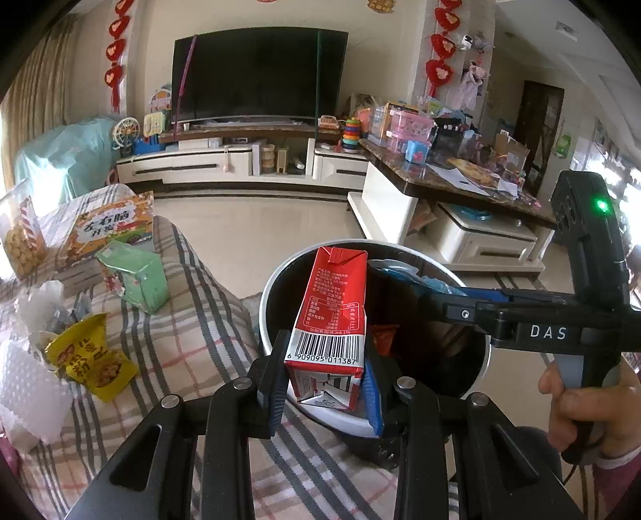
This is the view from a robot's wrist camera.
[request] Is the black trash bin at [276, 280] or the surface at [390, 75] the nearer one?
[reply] The black trash bin at [276, 280]
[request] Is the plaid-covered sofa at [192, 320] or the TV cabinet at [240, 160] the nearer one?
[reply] The plaid-covered sofa
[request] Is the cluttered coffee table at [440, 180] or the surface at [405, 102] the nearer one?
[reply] The cluttered coffee table at [440, 180]
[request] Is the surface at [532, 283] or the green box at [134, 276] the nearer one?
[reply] The green box at [134, 276]
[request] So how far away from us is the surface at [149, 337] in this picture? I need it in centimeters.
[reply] Approx. 16 centimeters
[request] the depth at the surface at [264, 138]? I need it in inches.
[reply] Approx. 56 inches
